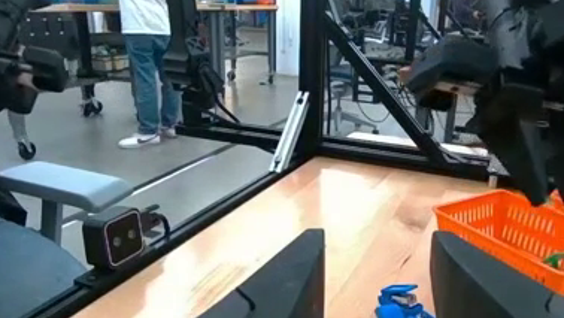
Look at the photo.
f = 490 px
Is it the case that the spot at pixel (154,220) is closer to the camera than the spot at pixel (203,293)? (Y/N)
N
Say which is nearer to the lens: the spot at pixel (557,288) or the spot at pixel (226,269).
spot at pixel (557,288)
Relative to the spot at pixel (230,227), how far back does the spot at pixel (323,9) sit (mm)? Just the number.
200
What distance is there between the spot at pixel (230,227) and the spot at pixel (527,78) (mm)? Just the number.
364
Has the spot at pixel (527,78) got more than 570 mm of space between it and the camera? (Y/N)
N
